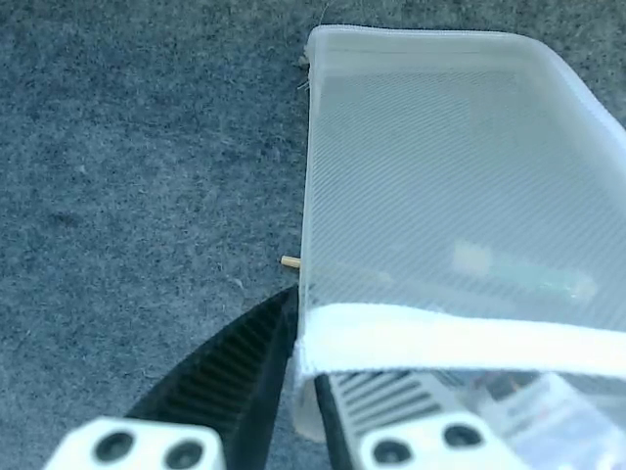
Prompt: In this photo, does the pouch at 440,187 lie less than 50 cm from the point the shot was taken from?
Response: yes

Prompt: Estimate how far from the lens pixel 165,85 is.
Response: 25 cm

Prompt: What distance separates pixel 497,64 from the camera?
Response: 24 cm

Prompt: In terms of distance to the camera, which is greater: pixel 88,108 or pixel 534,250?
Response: pixel 88,108

